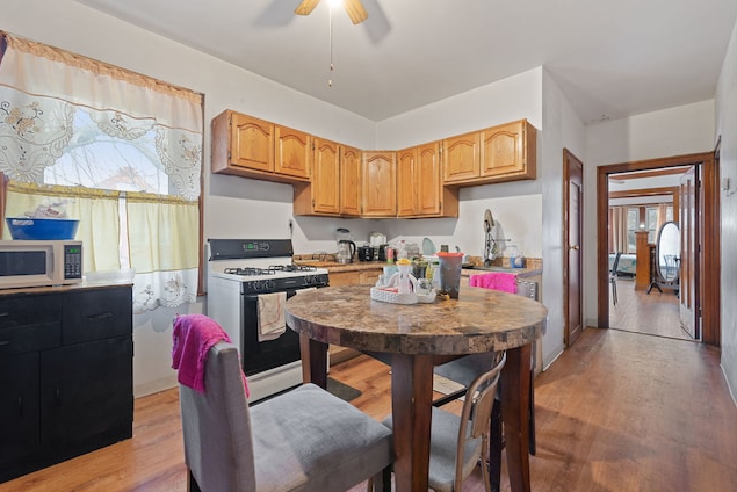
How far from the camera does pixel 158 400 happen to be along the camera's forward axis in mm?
2464

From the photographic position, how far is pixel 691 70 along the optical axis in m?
3.14

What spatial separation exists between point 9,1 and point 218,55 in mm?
1235

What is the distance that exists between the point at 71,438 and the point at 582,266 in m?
4.99

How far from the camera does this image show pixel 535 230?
3150 millimetres

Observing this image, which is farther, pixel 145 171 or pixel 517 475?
pixel 145 171

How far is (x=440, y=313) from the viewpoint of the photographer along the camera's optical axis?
114cm

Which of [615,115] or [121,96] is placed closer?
[121,96]

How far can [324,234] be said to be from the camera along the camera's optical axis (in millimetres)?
3905

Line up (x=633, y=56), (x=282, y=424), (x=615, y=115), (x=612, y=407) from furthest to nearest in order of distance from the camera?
(x=615, y=115) > (x=633, y=56) > (x=612, y=407) > (x=282, y=424)

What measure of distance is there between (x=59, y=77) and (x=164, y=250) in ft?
4.02

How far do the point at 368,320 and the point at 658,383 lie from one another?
9.82ft

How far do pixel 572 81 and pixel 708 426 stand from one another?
2998 millimetres

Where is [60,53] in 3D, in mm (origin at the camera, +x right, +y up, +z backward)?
(-1932, 1206, -2164)

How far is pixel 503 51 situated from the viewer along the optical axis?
2.85 meters

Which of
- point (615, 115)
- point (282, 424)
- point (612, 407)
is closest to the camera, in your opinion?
point (282, 424)

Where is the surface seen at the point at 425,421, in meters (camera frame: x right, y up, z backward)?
(0.16, -0.49, -0.97)

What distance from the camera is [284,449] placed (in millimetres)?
989

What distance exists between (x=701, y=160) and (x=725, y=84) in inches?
49.9

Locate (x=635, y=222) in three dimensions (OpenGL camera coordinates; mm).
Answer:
(7871, 701, -10198)

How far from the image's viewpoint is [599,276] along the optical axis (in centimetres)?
445

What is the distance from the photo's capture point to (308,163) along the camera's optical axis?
10.9 feet

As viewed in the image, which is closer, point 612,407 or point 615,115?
point 612,407
